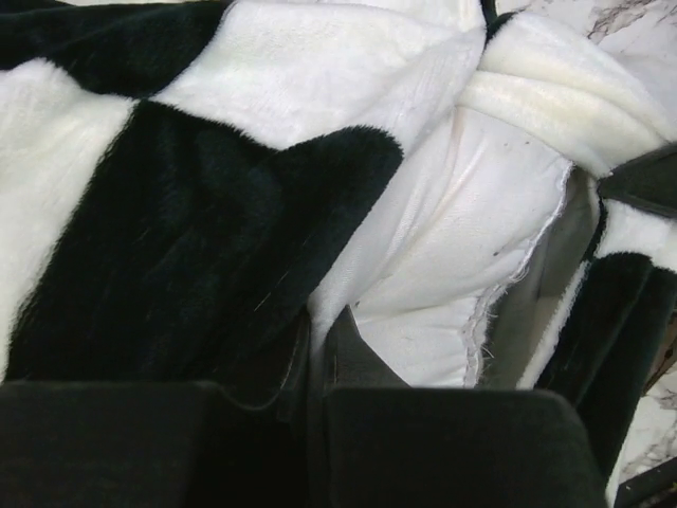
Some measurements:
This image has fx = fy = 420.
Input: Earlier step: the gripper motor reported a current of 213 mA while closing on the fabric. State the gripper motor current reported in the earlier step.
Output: The reported gripper motor current was 213 mA.
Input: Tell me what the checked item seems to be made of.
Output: It seems to be made of soft, plush fleece-like fabric.
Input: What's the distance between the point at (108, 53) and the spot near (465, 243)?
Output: I'd say 17.4 centimetres.
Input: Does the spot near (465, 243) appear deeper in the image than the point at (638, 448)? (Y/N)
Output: N
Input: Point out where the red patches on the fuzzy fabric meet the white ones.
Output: The fuzzy fabric has no red patches; the patches next to the white ones are dark, close to black.
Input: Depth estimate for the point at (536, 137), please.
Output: Depth: 18.2 centimetres.
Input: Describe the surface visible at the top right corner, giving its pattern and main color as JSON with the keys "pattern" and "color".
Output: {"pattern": "marbled", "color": "white"}
